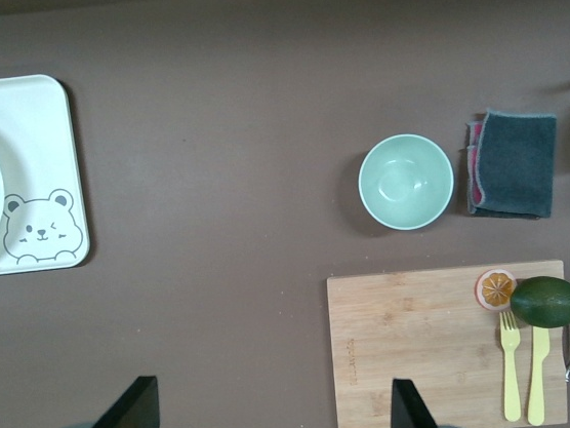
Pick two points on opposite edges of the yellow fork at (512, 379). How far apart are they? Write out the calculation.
Actual size ≈ 15.9 cm
Edge pixels: (509, 311), (514, 420)
Apparent size = √((514 - 509)² + (420 - 311)²) = 109 px
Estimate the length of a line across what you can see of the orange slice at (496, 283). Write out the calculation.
Actual size ≈ 5.7 cm
Edge pixels: (488, 308), (501, 269)
Apparent size = √((501 - 488)² + (308 - 269)²) = 41 px
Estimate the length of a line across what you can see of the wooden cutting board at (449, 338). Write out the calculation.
Actual size ≈ 22.8 cm
Edge pixels: (444, 269), (456, 425)
Apparent size = √((456 - 444)² + (425 - 269)²) = 156 px
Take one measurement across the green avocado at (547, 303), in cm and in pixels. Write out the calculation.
Actual size ≈ 6.5 cm
Edge pixels: (547, 276), (547, 327)
Apparent size = 327 - 276 = 51 px
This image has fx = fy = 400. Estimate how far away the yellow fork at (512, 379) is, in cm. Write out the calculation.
Depth = focal length · actual size / apparent size = 400 · 15.9 / 109 = 58.3 cm
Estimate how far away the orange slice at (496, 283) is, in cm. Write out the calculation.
Depth = focal length · actual size / apparent size = 400 · 5.7 / 41 = 55.6 cm
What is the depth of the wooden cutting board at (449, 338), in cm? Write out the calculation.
Depth = focal length · actual size / apparent size = 400 · 22.8 / 156 = 58.5 cm
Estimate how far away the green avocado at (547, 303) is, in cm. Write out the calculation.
Depth = focal length · actual size / apparent size = 400 · 6.5 / 51 = 51.0 cm
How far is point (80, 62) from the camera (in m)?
0.546
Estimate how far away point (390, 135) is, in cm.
54.9
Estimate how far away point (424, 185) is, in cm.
53.0
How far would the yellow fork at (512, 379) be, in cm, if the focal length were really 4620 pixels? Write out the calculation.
Depth = focal length · actual size / apparent size = 4620 · 15.9 / 109 = 673.9 cm
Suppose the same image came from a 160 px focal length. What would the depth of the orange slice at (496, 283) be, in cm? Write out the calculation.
Depth = focal length · actual size / apparent size = 160 · 5.7 / 41 = 22.2 cm
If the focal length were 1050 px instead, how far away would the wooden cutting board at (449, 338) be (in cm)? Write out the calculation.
Depth = focal length · actual size / apparent size = 1050 · 22.8 / 156 = 153.5 cm
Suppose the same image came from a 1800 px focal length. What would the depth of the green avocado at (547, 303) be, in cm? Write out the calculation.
Depth = focal length · actual size / apparent size = 1800 · 6.5 / 51 = 229.4 cm
